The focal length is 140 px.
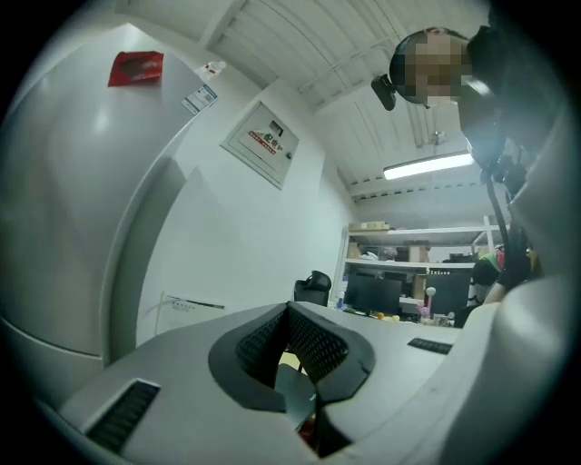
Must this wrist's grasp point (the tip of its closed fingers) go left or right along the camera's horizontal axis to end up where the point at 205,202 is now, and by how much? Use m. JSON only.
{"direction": "left", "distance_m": 0.409}

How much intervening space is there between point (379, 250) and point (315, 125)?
83.80 inches

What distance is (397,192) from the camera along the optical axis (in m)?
2.193

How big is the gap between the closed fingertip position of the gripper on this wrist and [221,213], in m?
0.655

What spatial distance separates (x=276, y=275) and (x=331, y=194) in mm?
1480

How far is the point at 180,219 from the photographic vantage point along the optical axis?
508mm

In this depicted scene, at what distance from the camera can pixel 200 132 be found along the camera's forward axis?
69.4 centimetres

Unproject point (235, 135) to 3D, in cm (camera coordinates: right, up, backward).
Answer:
(-32.0, 57.7, -68.0)

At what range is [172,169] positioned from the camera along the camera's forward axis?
0.604 metres

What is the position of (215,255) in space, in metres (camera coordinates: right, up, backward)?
(-0.361, -0.111, -0.617)

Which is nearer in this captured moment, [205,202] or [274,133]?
[205,202]

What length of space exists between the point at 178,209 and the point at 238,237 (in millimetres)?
322

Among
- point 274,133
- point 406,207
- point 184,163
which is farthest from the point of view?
point 406,207

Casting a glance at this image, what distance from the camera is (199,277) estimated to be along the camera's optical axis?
555 mm

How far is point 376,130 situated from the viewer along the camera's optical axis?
132.0 centimetres

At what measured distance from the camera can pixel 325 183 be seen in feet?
5.804

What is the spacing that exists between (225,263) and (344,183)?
232.4 cm

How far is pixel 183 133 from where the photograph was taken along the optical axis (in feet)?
1.106

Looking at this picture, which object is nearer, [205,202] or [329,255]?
[205,202]

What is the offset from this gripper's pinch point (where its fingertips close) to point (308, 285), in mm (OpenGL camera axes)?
(142, -372, -950)

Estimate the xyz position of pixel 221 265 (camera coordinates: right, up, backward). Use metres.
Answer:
(-0.343, -0.163, -0.634)

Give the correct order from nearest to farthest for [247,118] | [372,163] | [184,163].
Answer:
[184,163] → [247,118] → [372,163]

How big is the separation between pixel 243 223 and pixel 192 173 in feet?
1.197

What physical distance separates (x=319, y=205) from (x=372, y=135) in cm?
121.3

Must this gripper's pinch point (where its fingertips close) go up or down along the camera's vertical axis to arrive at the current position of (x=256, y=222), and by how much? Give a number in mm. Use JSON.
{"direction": "up", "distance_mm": 118}

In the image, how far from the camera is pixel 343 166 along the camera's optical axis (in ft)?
6.798

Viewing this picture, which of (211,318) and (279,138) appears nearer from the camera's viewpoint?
(211,318)
